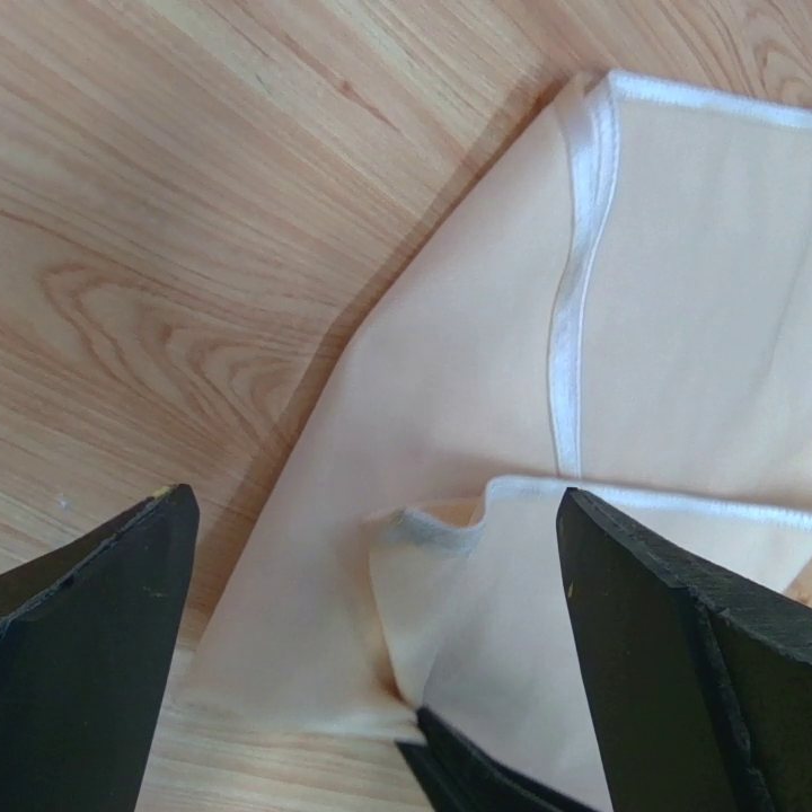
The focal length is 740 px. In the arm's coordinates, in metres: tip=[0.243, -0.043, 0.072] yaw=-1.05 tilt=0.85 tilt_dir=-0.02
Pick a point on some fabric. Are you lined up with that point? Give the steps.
Fabric: pixel (598, 351)
Spot straight below the gripper: (260, 443)
Offset right in the image ≈ 0.126 m
Offset up in the image ≈ 0.022 m
Image right, in the arm's axes = (cos(yaw), sin(yaw)) = (cos(-1.05), sin(-1.05)) = (0.498, -0.867)
Image up, in the arm's axes = (-sin(yaw), cos(yaw)) = (0.867, 0.498)
Move = offset right × image right + offset up × image up = 0.126 × (0.498, -0.867) + 0.022 × (0.867, 0.498) = (0.082, -0.098) m
Goal = tip + move = (0.243, -0.043) + (0.082, -0.098) = (0.325, -0.141) m
Length of the move = √(0.082² + (-0.098)²) = 0.128 m
Lined up (within 0.02 m)? 0.128 ≥ 0.02, so no
